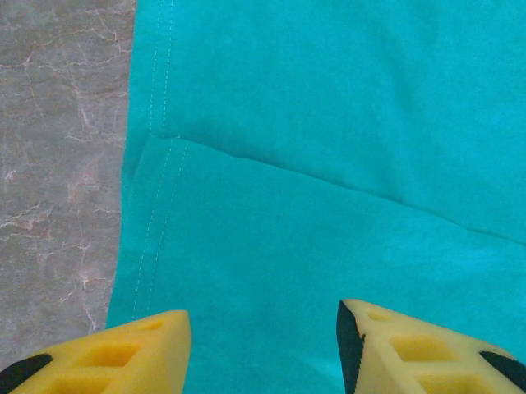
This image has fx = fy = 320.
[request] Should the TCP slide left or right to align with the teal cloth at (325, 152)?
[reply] Confirmed: right.
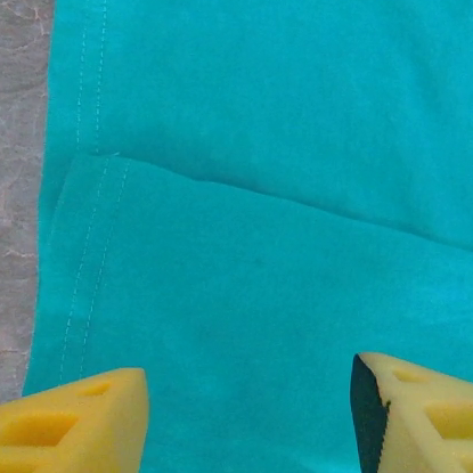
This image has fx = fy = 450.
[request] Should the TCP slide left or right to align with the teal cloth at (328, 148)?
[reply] Confirmed: right.
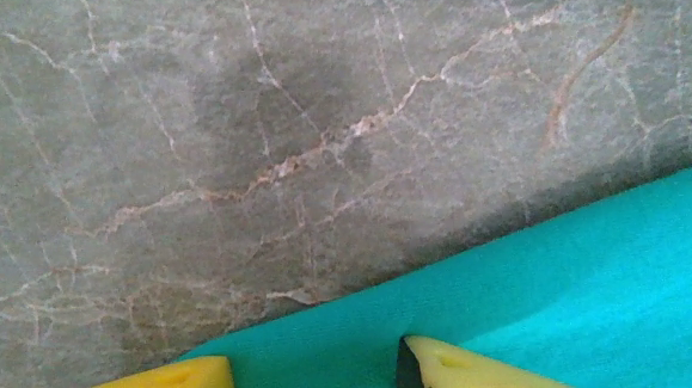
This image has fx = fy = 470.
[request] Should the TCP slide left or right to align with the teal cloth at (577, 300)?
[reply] Confirmed: right.
